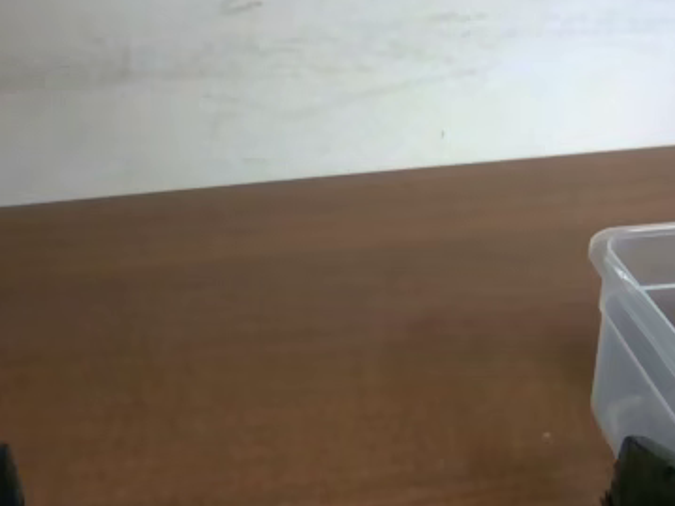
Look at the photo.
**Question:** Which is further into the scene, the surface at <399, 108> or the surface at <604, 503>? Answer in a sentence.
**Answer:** The surface at <399, 108> sits farther back.

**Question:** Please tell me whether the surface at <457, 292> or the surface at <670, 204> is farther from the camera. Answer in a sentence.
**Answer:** The surface at <670, 204> is the farther one.

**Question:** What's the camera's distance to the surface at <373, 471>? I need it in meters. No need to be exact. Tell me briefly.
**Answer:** 0.30 m, roughly.

